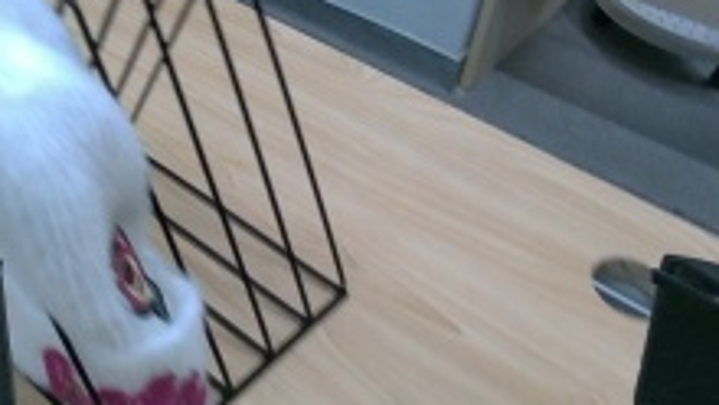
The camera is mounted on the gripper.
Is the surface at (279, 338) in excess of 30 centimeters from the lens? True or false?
True
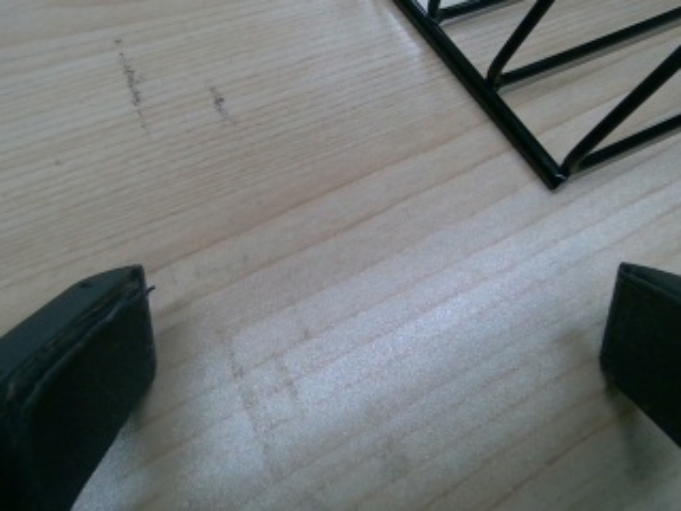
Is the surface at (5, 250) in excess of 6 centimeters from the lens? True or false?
True
